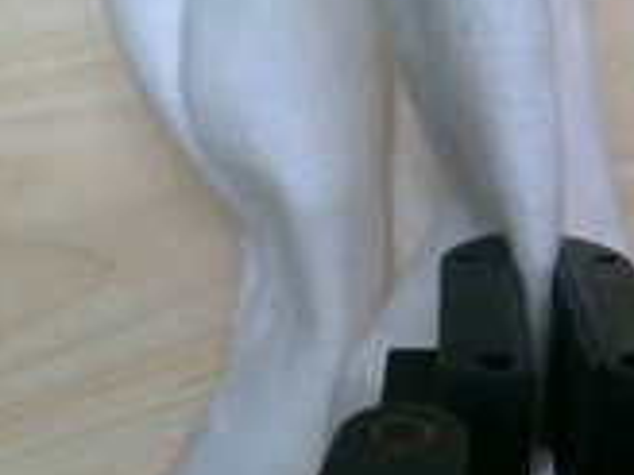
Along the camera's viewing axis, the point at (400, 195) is 5.5in out.
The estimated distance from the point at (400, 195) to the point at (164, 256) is 1.9in.
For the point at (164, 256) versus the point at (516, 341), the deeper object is the point at (164, 256).
